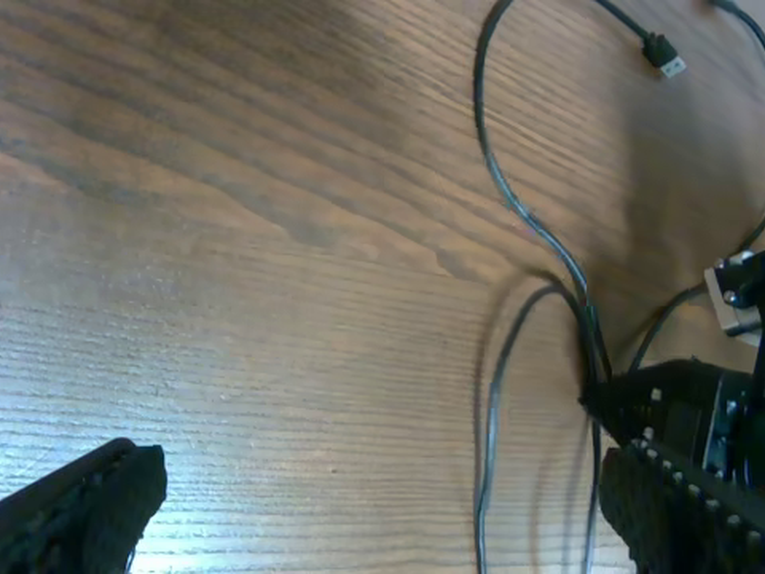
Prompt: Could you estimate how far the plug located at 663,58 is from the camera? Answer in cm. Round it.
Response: approx. 34 centimeters

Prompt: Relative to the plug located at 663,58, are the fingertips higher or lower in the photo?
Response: lower

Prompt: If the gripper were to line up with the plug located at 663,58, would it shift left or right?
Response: right

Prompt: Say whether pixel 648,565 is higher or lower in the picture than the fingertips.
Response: lower

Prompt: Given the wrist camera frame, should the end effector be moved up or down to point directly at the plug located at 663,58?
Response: up

